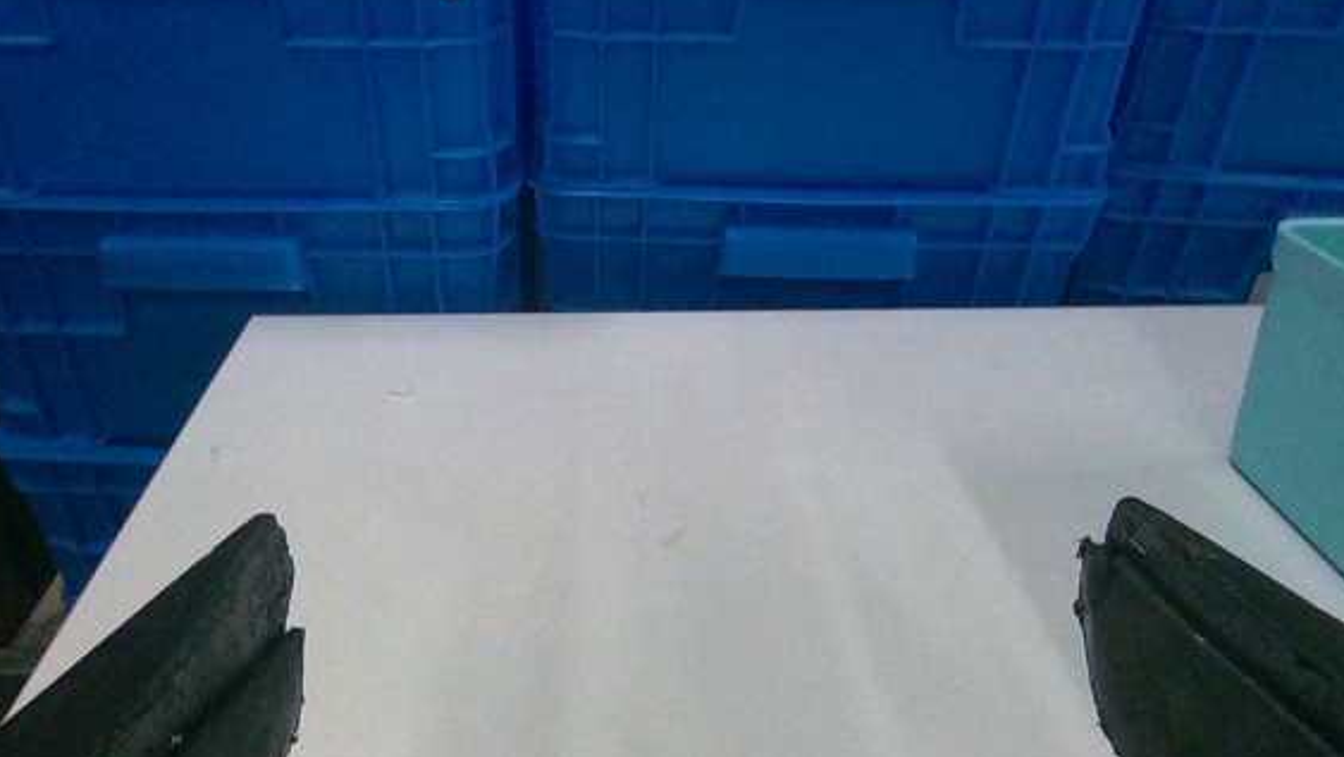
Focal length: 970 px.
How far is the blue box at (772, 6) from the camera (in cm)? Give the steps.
Actual span ≈ 29.8 cm
Endpoints: (537, 5), (1138, 9)
Span in pixels = √((1138 − 537)² + (9 − 5)²) = 601 px
Depth = focal length × actual span / span in pixels = 970 × 29.8 / 601 = 48.1 cm
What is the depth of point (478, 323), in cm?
49.9
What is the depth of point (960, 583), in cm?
34.4
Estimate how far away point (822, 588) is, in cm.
34.2
